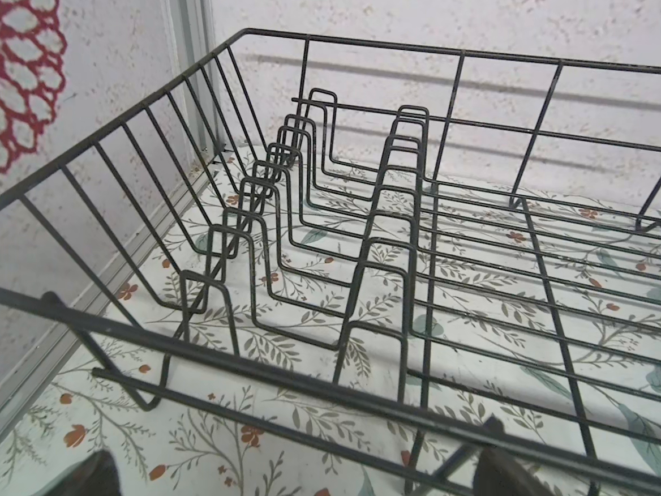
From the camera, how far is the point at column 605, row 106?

It's about 371mm away.

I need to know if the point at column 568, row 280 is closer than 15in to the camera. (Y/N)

Y.

